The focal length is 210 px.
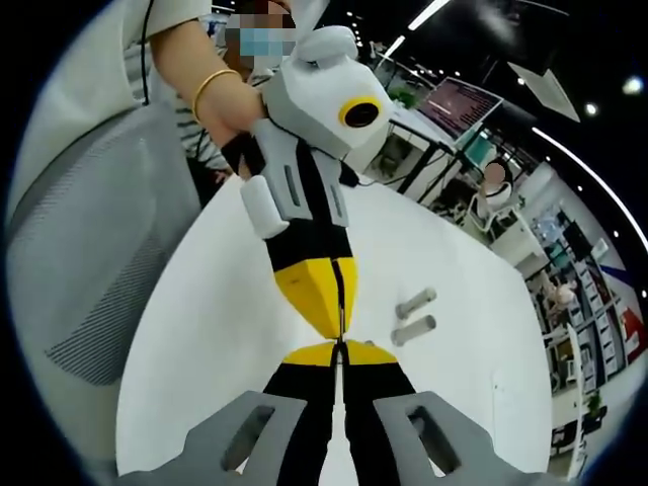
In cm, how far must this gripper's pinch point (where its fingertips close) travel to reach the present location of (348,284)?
4.0

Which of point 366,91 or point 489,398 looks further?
point 489,398

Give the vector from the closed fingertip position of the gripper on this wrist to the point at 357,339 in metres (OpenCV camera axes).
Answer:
(0.026, 0.052, 0.122)

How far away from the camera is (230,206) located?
0.945 ft

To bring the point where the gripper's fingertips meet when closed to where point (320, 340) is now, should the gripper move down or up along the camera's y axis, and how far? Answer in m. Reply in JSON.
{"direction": "down", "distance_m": 0.044}

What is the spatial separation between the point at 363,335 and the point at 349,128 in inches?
9.08

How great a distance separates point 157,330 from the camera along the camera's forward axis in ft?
0.492

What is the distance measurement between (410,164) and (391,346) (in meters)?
2.224

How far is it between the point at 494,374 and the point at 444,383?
0.616 feet

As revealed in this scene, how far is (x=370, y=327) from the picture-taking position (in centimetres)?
26.5

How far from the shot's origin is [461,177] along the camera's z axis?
1.936 m

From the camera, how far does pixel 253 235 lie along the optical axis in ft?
0.906

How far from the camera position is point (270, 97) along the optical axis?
102 millimetres

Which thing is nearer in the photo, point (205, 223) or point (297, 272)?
point (297, 272)

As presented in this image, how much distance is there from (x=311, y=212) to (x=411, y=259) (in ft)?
0.998

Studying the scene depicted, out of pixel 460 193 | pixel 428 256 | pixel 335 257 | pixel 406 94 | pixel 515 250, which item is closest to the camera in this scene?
pixel 335 257

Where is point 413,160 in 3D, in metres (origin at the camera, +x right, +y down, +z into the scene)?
(0.850, -0.929, 2.051)

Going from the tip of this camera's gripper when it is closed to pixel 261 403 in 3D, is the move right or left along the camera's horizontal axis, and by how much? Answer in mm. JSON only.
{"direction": "left", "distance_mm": 26}

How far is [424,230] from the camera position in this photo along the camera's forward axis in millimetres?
490

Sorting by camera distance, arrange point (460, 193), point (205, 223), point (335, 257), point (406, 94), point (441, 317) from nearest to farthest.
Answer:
point (335, 257)
point (205, 223)
point (441, 317)
point (460, 193)
point (406, 94)

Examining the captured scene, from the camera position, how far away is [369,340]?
0.825ft

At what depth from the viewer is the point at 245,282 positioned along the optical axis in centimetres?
23.1

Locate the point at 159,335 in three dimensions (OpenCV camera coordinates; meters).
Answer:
(-0.174, 0.088, 0.148)

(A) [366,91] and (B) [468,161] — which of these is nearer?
(A) [366,91]

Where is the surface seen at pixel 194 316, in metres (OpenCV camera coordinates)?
(-0.144, 0.071, 0.181)

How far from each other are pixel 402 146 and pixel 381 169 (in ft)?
1.308

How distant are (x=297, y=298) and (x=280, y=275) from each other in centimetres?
1.4
